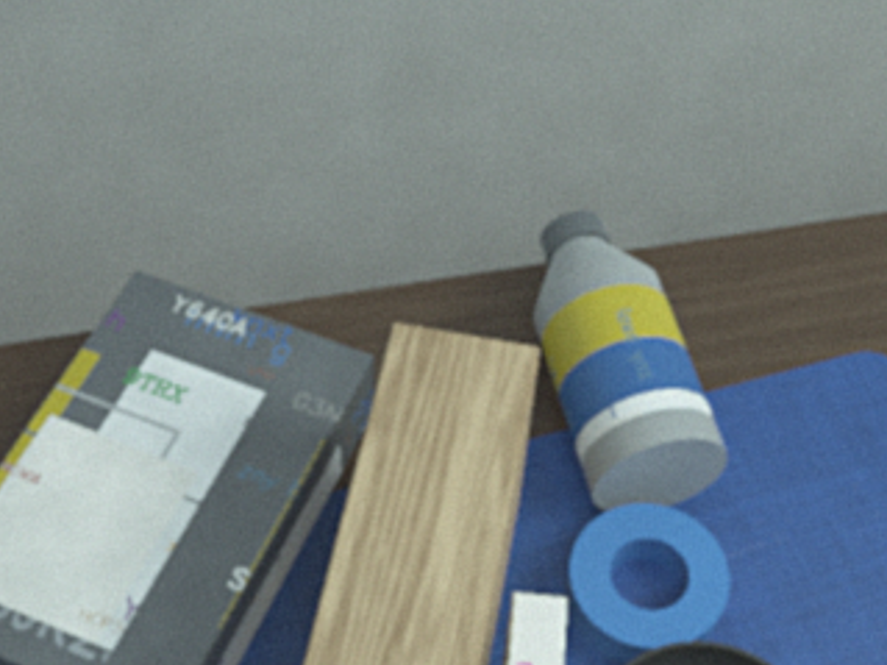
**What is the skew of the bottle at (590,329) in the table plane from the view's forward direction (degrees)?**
15 degrees.

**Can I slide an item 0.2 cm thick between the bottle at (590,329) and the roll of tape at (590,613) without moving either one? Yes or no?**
Yes.

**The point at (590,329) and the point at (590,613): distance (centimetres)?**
11.7 cm.

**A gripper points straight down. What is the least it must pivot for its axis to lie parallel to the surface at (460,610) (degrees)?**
90 degrees.

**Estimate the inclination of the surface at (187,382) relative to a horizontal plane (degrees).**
0 degrees.

